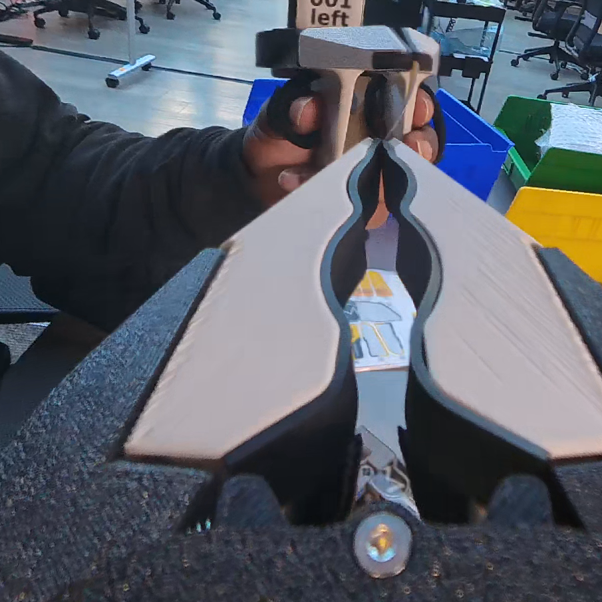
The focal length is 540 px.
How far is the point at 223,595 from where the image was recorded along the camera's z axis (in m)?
0.056

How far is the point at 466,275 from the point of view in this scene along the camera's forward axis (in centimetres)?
8.7

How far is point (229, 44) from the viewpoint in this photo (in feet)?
12.129

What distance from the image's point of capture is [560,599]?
0.051 m

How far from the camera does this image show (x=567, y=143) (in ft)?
2.182

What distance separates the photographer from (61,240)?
41.5 centimetres

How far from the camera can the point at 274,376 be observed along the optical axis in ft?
0.254

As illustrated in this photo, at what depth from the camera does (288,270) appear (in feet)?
0.303
